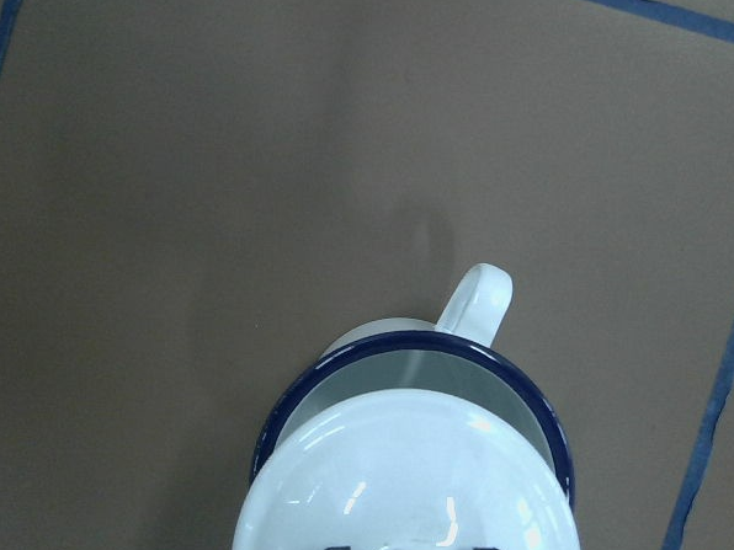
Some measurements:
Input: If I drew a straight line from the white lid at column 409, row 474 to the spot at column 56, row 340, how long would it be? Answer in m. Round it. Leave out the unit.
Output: 0.22
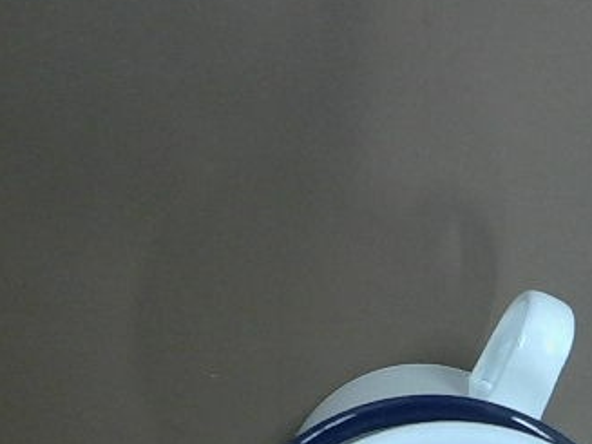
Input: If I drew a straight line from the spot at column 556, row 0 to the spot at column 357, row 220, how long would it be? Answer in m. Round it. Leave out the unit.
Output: 0.10
